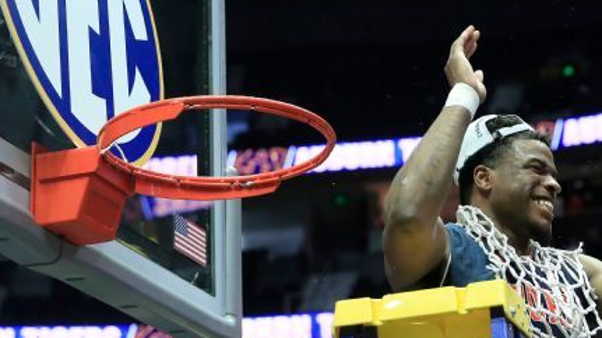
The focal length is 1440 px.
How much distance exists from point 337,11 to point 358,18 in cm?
46

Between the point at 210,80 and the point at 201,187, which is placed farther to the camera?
the point at 210,80

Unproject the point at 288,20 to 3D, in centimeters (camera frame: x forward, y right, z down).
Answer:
(2891, -25, -298)

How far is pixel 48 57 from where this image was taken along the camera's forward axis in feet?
14.9

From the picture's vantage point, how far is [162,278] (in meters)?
5.07

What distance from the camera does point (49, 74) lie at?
4.53 meters

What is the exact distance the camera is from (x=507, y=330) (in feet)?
10.7

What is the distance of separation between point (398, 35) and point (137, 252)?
2378cm

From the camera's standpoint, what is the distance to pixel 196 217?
5.49 metres

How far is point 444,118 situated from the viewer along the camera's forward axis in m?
3.70

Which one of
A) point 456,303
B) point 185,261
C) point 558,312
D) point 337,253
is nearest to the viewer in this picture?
point 456,303

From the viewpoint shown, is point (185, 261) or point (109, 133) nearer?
point (109, 133)

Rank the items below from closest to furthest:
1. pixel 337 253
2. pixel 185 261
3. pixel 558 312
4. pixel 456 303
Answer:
1. pixel 456 303
2. pixel 558 312
3. pixel 185 261
4. pixel 337 253

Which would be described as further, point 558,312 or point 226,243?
point 226,243

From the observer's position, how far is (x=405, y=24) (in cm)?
2842

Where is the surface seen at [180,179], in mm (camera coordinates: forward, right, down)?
(4544, -375, 32)

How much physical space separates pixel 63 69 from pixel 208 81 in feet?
3.58

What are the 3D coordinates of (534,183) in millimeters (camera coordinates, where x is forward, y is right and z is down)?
(4236, 689, 44)

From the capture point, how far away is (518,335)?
3.34m

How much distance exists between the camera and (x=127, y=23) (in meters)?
5.14

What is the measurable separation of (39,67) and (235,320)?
1450 mm

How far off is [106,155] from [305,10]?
24660 millimetres

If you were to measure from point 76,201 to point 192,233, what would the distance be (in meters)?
1.15
